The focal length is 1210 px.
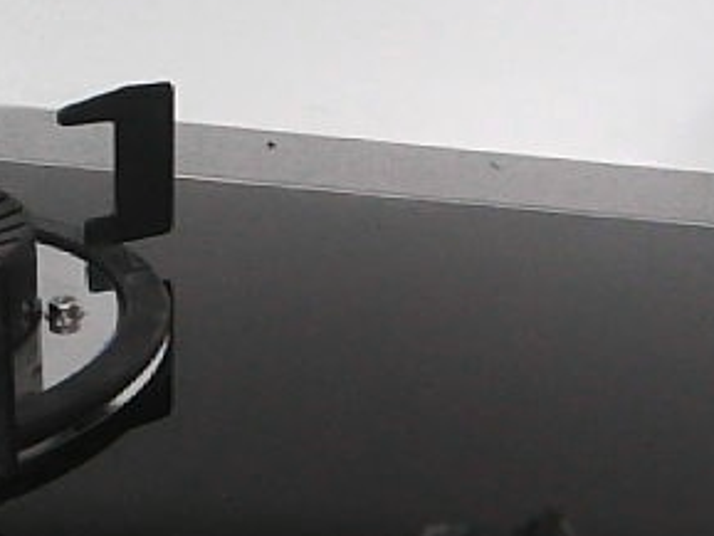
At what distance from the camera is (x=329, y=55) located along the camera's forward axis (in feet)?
1.85

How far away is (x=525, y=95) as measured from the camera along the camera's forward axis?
0.56m

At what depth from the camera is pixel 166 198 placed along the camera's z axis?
41.1 centimetres

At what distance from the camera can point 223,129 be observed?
22.87 inches

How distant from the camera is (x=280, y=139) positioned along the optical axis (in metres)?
0.57

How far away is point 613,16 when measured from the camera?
0.55 metres

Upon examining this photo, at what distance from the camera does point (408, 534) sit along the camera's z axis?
283 mm

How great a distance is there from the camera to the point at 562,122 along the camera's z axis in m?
0.57

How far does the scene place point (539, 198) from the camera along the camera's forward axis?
0.51 m
